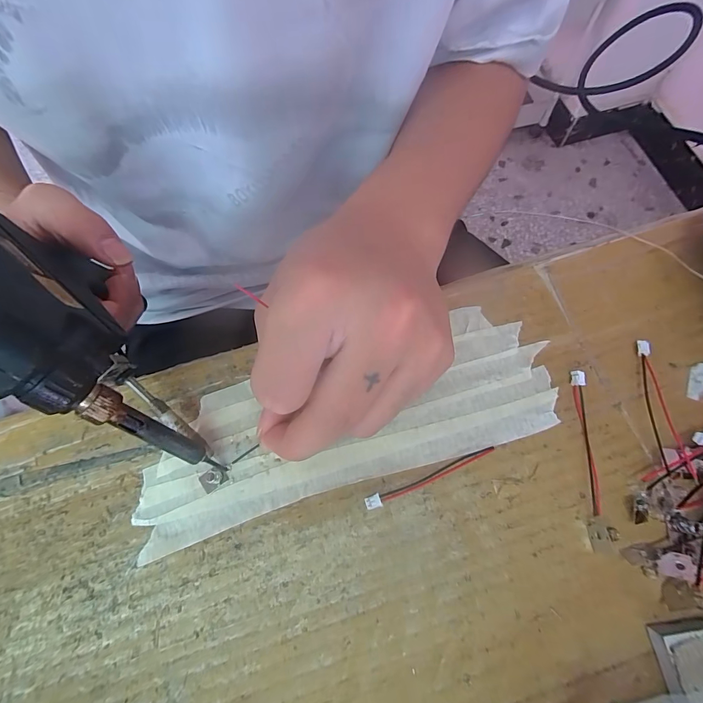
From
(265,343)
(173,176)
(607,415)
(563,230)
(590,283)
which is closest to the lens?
(265,343)

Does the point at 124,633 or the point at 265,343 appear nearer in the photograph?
the point at 265,343

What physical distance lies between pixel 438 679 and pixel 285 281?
0.540 ft

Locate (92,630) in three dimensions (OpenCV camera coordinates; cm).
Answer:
(-10.7, 11.5, 15.1)

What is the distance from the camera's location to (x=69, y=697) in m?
0.144

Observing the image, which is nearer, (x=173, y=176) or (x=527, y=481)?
(x=527, y=481)

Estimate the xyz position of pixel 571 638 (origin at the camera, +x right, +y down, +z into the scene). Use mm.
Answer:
(88, 115, 146)

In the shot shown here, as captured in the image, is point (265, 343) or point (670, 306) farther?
point (670, 306)

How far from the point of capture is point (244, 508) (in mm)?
165

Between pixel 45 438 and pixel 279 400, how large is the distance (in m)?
0.135

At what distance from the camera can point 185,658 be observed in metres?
0.147

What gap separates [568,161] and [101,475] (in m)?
1.506

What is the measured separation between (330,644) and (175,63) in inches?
10.91

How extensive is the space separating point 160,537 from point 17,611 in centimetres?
6.3

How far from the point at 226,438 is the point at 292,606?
77 mm

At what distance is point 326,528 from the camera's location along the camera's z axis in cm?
16.1

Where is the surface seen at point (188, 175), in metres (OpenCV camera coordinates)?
(-0.112, -0.121, 0.252)

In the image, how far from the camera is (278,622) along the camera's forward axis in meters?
0.150

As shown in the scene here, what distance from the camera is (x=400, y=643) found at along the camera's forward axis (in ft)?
0.483

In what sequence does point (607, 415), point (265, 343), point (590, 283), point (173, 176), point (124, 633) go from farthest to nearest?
point (173, 176), point (590, 283), point (607, 415), point (124, 633), point (265, 343)

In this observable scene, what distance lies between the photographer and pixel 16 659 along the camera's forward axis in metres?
0.148

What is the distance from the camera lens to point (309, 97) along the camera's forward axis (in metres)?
0.204

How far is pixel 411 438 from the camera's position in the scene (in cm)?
17.4
